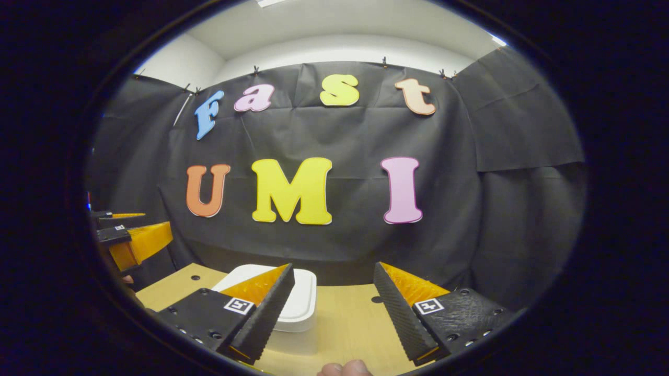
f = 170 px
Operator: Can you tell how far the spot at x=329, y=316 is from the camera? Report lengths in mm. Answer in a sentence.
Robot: The camera is 443 mm from the spot at x=329, y=316.
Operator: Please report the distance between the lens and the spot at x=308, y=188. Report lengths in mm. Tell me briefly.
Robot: About 661 mm.
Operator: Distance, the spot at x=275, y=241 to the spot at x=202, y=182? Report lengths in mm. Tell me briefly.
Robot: Close to 526 mm.
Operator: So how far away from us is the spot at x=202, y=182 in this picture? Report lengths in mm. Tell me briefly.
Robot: 659 mm or so.
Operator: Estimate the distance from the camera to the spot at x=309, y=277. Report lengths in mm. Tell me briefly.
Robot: About 347 mm from the camera.
